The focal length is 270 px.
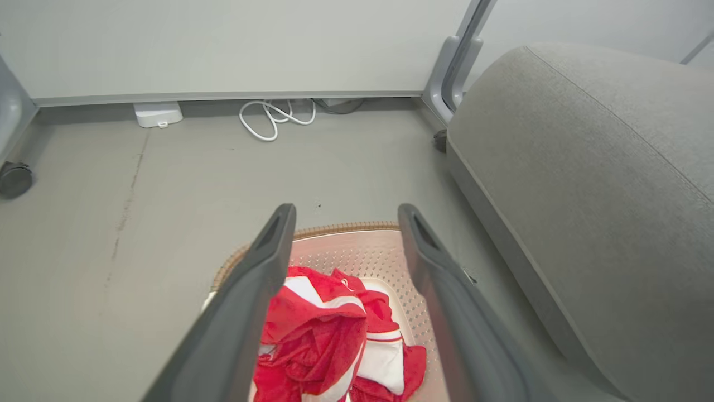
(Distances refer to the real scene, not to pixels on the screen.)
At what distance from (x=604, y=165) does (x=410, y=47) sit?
50.9cm

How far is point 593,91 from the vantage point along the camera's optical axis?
361 mm

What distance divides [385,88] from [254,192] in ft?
1.482

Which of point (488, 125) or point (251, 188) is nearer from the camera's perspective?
point (488, 125)

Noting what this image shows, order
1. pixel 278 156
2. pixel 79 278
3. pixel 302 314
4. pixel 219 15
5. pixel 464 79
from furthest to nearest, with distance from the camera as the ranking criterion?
pixel 464 79 → pixel 278 156 → pixel 219 15 → pixel 79 278 → pixel 302 314

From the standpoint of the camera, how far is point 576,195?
0.355 m

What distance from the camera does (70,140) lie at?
0.548 metres

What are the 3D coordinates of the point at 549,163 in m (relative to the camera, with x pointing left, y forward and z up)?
(-0.280, 0.388, 0.041)

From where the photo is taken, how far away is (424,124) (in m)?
0.826

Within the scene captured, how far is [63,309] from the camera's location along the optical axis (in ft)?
1.209

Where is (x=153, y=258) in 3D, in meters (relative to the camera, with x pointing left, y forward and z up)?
(0.334, 0.439, -0.109)

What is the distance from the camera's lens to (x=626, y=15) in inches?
30.60

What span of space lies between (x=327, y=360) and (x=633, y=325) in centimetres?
35.5

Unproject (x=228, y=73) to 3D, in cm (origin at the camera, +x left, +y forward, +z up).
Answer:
(28.1, 59.1, 26.0)

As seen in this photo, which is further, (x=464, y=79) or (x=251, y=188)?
(x=464, y=79)

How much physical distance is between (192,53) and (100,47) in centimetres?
15.5

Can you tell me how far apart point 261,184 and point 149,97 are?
12.35 inches

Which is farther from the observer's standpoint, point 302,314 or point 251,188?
point 251,188

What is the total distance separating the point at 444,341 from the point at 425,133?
2.584ft

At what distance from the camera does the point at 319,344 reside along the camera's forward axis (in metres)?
0.300

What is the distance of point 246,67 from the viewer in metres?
0.593

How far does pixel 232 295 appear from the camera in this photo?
6.9 centimetres

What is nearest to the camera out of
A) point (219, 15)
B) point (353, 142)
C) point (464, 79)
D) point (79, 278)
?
point (79, 278)
